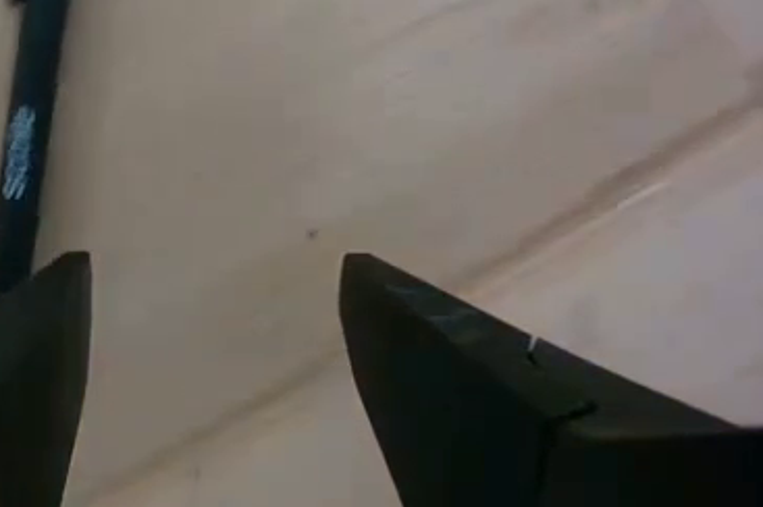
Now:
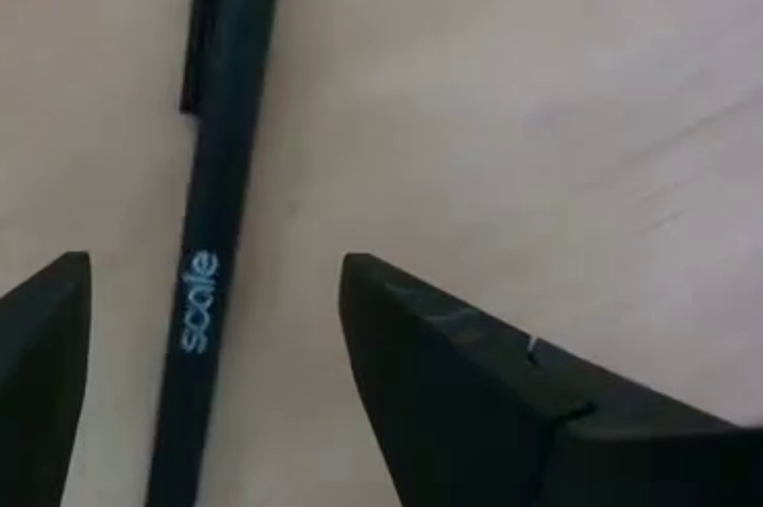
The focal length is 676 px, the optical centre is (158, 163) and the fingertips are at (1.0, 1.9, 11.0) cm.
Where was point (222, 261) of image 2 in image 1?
[39, 115]
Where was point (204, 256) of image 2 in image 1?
[24, 110]
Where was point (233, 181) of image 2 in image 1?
[46, 56]
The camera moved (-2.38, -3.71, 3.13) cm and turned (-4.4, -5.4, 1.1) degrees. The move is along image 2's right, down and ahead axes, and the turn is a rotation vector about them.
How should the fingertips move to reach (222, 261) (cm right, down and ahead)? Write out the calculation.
Same point in image 1: (39, 115)
Lens distortion: small
With the camera's turn undone = (39, 115) rotated by (4.4, 5.4, -1.1) degrees = (102, 65)
Parallax in y = 65 - 261 = -196 px
Pixels from centre = 65 - 163 = -98 px
Depth = (focal length × move down - pixels from centre × move ahead) / parallax = (676 × (-3.71) - (-98) × 3.13) / (-196) = (-2507.96 - (-306.74)) / (-196) = -2201.22 / (-196) = 11.2 cm
Right of the camera = (x - centre x) × depth / focal length = (222 - 158) × 11.2 / 676 = 1.1 cm
Down from the camera = (y - centre y) × depth / focal length = (261 - 163) × 11.2 / 676 = 1.6 cm
From the fingertips = (right, down, depth) - fingertips = (1.1, 1.6, 11.2) - (1.0, 1.9, 11.0) = (0.1, -0.3, 0.2) cm
Would the fingertips close on that exact spot? yes
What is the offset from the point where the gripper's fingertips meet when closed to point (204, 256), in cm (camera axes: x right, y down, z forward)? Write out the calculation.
Same point in image 1: (24, 110)
Lens distortion: small
With the camera's turn undone = (24, 110) rotated by (4.4, 5.4, -1.1) degrees = (87, 60)
Parallax in y = 60 - 256 = -196 px
Pixels from centre = 60 - 163 = -103 px
Depth = (focal length × move down - pixels from centre × move ahead) / parallax = (676 × (-3.71) - (-103) × 3.13) / (-196) = (-2507.96 - (-322.39)) / (-196) = -2185.57 / (-196) = 11.2 cm
Right of the camera = (x - centre x) × depth / focal length = (204 - 158) × 11.2 / 676 = 0.8 cm
Down from the camera = (y - centre y) × depth / focal length = (256 - 163) × 11.2 / 676 = 1.5 cm
From the fingertips = (right, down, depth) - fingertips = (0.8, 1.5, 11.2) - (1.0, 1.9, 11.0) = (-0.2, -0.4, 0.2) cm
Would the fingertips close on that exact spot? yes
